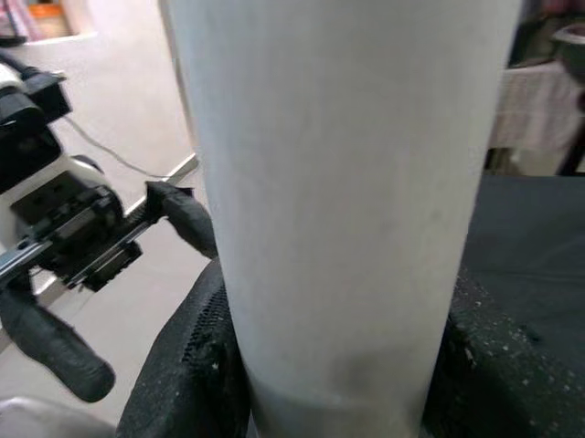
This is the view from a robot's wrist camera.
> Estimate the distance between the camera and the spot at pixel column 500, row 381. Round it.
about 2 inches
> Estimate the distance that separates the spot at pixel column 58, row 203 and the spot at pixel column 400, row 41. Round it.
about 9 inches
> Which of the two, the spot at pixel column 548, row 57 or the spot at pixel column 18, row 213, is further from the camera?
the spot at pixel column 548, row 57
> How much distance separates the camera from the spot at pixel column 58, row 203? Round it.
about 8 inches
